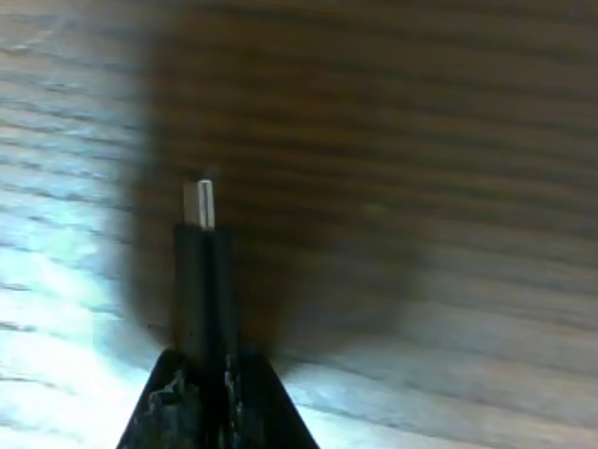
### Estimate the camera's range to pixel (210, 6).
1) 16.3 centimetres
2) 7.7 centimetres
2

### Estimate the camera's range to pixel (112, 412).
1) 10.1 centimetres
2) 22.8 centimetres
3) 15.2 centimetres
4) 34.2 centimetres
1

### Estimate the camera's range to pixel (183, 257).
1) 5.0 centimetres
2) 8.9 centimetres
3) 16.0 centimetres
2

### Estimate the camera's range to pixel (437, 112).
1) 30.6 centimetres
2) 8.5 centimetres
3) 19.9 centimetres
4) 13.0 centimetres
2

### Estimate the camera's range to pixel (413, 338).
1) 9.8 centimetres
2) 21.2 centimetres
1

